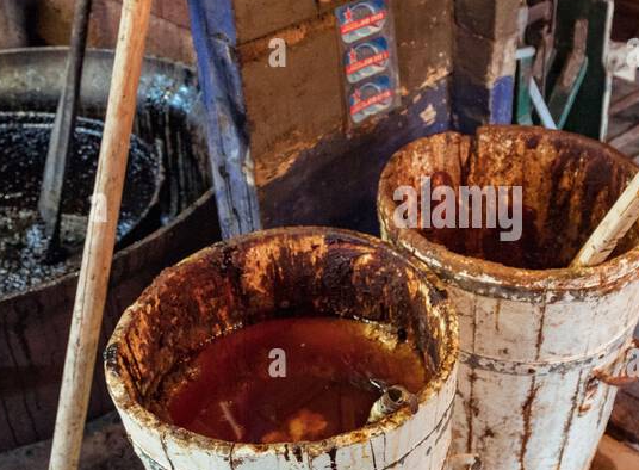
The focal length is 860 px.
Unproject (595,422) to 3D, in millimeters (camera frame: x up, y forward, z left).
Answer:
(-590, 2587, -863)

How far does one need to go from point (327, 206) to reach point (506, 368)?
101 centimetres

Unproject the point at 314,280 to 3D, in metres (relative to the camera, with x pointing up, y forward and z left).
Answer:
(-0.13, 2.41, 0.01)

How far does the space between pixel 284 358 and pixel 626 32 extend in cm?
591

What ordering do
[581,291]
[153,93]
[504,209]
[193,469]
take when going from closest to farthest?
[193,469] → [581,291] → [504,209] → [153,93]

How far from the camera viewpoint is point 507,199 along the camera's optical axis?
2862 millimetres

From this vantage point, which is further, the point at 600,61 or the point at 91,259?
the point at 600,61

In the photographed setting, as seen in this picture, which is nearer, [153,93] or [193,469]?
[193,469]

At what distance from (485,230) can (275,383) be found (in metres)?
0.99

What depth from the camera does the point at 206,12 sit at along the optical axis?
2584 mm

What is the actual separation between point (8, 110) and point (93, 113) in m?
0.44

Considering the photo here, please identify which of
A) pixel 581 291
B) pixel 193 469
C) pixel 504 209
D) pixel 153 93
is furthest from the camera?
pixel 153 93

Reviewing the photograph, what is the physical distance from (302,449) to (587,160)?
148 centimetres

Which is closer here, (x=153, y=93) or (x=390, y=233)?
(x=390, y=233)

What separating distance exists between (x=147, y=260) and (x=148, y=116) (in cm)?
113

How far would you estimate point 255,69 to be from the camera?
105 inches

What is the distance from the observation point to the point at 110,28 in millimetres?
4658

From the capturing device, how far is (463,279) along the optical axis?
225cm

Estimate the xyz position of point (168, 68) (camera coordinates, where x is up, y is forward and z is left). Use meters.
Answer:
(0.73, 3.99, 0.64)

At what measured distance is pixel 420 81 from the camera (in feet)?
10.8

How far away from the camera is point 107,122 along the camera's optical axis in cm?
245

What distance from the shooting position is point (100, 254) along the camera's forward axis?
2364 mm

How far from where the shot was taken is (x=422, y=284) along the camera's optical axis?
2.15 meters
